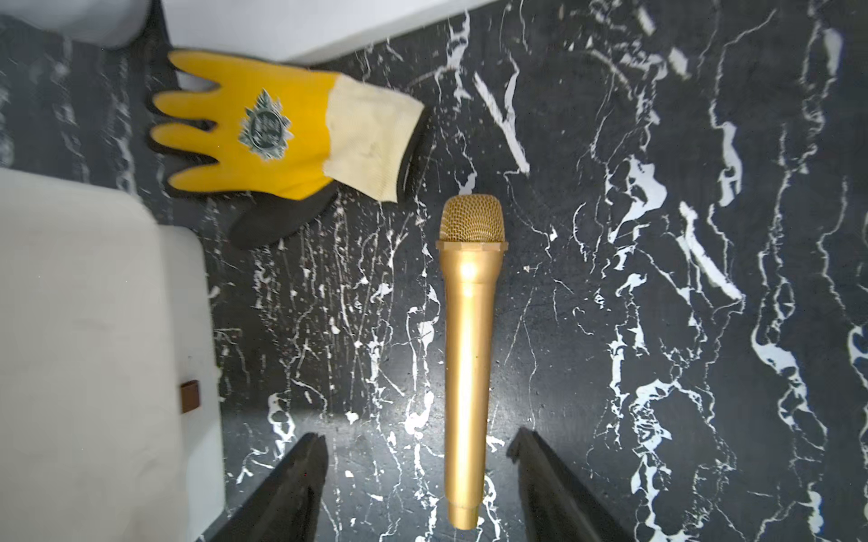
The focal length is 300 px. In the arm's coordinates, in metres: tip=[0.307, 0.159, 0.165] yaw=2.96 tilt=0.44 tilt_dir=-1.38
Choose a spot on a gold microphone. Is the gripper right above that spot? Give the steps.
Gold microphone: pixel (469, 351)
Where the gripper would land: (452, 343)
Error right in the picture ≈ 0.012 m
Error up in the picture ≈ -0.004 m
Picture right, in the arm's axes = (cos(yaw), sin(yaw)) = (cos(2.96), sin(2.96)) = (-0.984, 0.181)
Picture up, in the arm's axes = (-sin(yaw), cos(yaw)) = (-0.181, -0.984)
Move = error right × picture right + error up × picture up = 0.012 × (-0.984, 0.181) + (-0.004) × (-0.181, -0.984) = (-0.011, 0.006) m
New position = tip + move = (0.307, 0.159) + (-0.011, 0.006) = (0.296, 0.165) m
Length of the move = √((-0.011)² + 0.006²) = 0.013 m
Lined up (within 0.02 m)? 0.013 < 0.02, so yes
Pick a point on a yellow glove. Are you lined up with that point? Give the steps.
Yellow glove: pixel (262, 136)
Where the gripper would land: (452, 343)
Error right in the picture ≈ -0.149 m
Error up in the picture ≈ 0.143 m
Picture right, in the arm's axes = (cos(yaw), sin(yaw)) = (cos(2.96), sin(2.96)) = (-0.984, 0.181)
Picture up, in the arm's axes = (-sin(yaw), cos(yaw)) = (-0.181, -0.984)
Move = error right × picture right + error up × picture up = -0.149 × (-0.984, 0.181) + 0.143 × (-0.181, -0.984) = (0.121, -0.168) m
New position = tip + move = (0.307, 0.159) + (0.121, -0.168) = (0.428, -0.009) m
Length of the move = √(0.121² + (-0.168)²) = 0.207 m
Lined up (within 0.02 m)? 0.207 ≥ 0.02, so no
